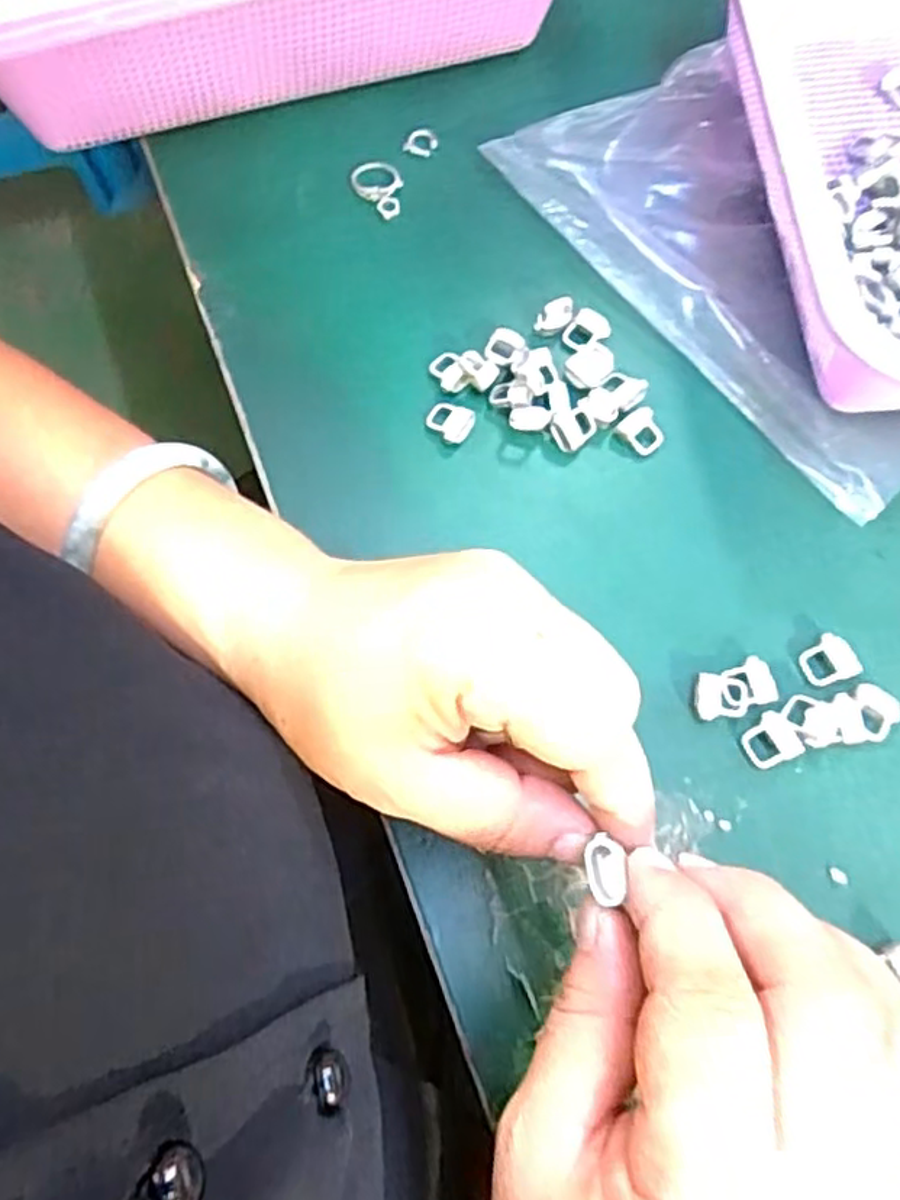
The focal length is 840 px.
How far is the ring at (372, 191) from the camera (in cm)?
38.2
